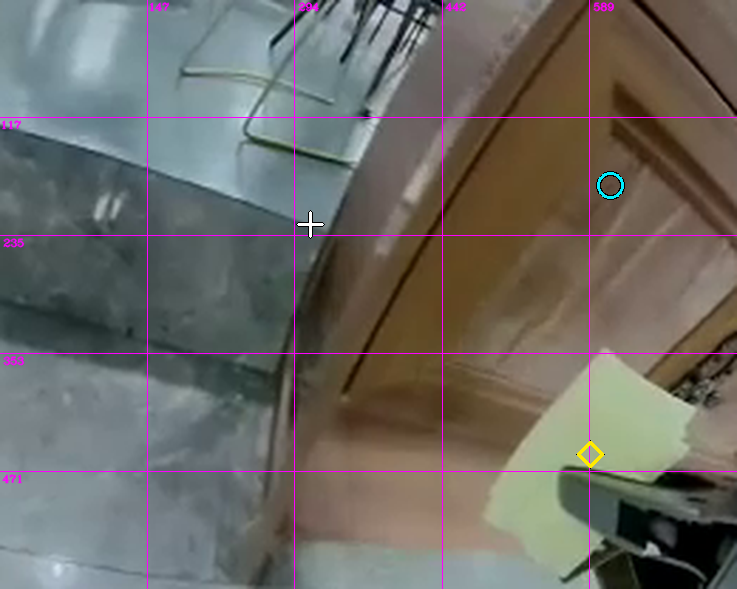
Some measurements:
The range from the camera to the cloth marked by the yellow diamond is two hundred seven millimetres.
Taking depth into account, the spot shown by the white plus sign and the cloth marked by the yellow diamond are five hundred twenty-two millimetres apart.
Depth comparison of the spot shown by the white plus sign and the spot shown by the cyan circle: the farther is the spot shown by the white plus sign.
